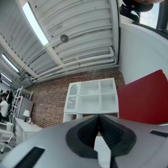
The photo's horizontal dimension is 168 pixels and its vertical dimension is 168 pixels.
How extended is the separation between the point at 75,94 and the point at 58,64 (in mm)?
1389

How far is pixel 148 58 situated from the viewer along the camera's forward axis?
32.4cm

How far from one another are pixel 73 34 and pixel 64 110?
5.864ft

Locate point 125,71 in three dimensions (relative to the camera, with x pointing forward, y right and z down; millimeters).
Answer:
(1086, 922, -298)

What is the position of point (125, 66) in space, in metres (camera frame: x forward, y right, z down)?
(1.023, 0.887, -0.398)

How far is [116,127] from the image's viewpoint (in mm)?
52

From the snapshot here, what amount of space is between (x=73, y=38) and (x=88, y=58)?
2.322 feet

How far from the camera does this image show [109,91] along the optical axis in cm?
114.0

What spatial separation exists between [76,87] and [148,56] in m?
1.24

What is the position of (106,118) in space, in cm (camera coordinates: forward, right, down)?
(8.2, 3.4, 5.7)

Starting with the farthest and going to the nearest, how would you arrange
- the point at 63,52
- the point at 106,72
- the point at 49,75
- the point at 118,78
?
1. the point at 49,75
2. the point at 63,52
3. the point at 106,72
4. the point at 118,78

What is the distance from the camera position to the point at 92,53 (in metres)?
1.65

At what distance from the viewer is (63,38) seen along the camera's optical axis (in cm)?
105.0

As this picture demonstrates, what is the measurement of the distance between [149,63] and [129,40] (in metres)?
0.57

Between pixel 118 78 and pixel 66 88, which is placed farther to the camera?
pixel 66 88

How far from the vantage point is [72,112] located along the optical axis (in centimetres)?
97.4

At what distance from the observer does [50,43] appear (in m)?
1.50

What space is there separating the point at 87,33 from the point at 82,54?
2.112ft

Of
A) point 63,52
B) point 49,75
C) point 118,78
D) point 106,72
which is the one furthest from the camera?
point 49,75

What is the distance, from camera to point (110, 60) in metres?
1.33

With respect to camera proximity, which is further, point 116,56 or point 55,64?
point 55,64

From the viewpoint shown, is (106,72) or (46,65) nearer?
(106,72)

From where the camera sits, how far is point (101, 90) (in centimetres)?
123.4
